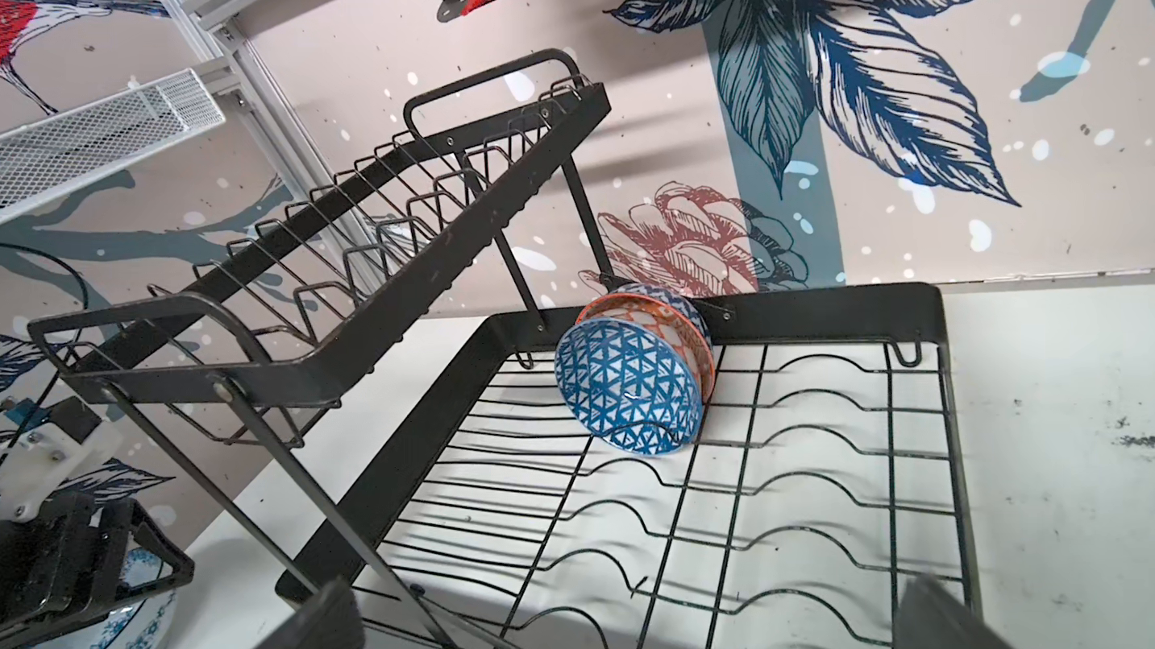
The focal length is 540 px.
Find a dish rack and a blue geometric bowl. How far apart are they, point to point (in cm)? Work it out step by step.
Dish rack: at (667, 599), depth: about 31.7 cm
Blue geometric bowl: at (625, 378), depth: about 39.9 cm
Offset in the image plane: about 11.2 cm
Depth offset = 39.9 - 31.7 = 8.2 cm
Total distance = sqrt(offset in the image plane^2 + depth offset^2) = sqrt(11.2^2 + 8.2^2) = 13.9 cm
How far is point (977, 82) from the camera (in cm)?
41.7
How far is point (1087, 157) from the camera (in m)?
0.415
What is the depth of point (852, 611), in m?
0.290
